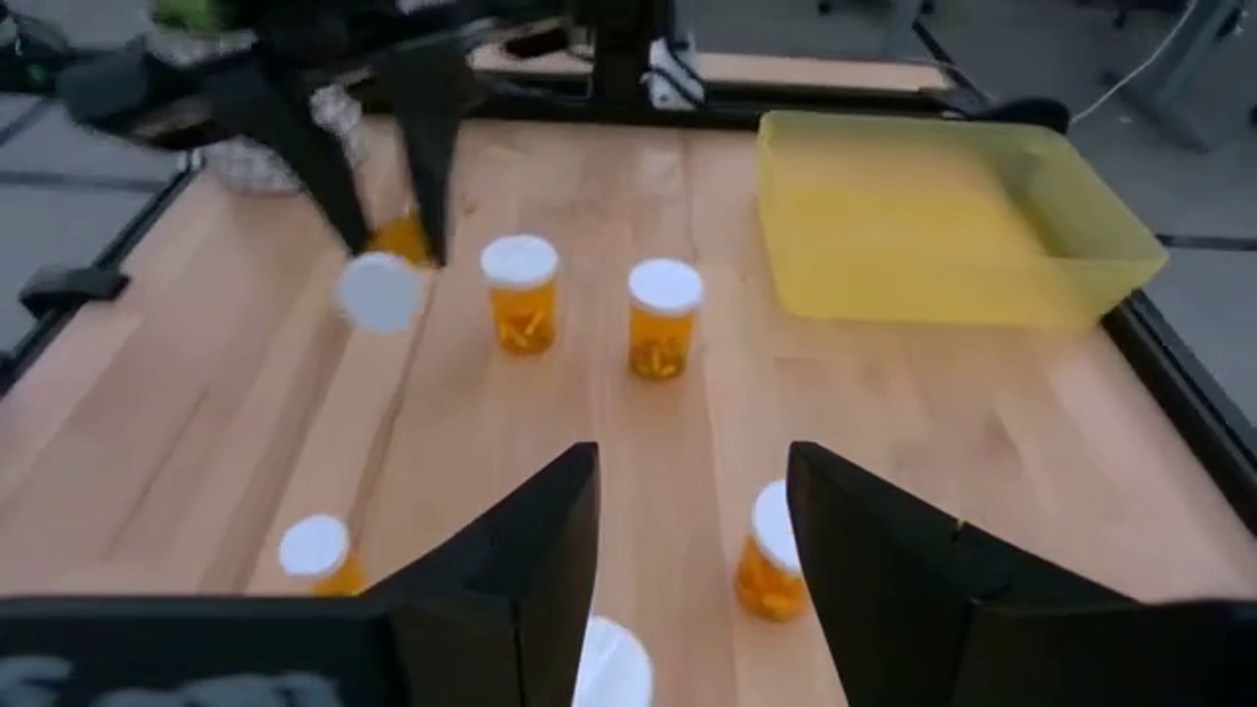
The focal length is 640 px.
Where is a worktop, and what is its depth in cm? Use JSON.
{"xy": [588, 425], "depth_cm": 38.2}
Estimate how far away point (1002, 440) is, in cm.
38.7
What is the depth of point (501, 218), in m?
0.516
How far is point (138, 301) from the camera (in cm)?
43.1
